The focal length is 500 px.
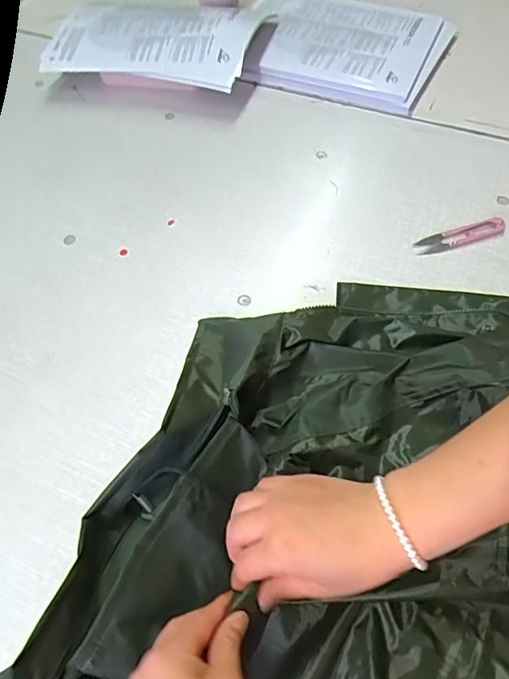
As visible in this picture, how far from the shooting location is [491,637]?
0.36 meters

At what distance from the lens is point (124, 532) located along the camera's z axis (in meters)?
0.41

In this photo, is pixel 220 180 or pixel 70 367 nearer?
pixel 70 367

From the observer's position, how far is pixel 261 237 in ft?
1.85

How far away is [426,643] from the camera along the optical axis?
35.8 centimetres

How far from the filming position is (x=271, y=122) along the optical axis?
667mm

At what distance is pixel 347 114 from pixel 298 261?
0.26 m

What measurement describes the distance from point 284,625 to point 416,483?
0.528 feet

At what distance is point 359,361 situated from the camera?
46.9 cm

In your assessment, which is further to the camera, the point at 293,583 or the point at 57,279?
the point at 57,279

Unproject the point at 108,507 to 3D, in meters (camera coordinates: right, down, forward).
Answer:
(-0.117, 0.134, 0.400)

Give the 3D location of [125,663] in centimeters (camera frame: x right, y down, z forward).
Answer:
(-8.5, 21.5, 33.3)

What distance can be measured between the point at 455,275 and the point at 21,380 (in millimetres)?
453

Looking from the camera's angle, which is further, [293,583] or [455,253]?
[455,253]

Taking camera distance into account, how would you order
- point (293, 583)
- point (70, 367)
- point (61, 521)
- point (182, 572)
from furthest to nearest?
point (70, 367), point (61, 521), point (182, 572), point (293, 583)

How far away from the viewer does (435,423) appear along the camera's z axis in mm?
438

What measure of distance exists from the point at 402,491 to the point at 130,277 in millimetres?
366

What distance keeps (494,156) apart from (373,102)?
17.5 centimetres

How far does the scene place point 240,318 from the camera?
503 mm

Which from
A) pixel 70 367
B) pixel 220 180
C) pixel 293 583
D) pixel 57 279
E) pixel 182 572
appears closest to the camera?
pixel 293 583

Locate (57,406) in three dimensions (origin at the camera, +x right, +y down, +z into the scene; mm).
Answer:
(-186, 63, 470)

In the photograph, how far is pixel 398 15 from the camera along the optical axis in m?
0.73

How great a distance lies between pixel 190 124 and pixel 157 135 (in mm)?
49
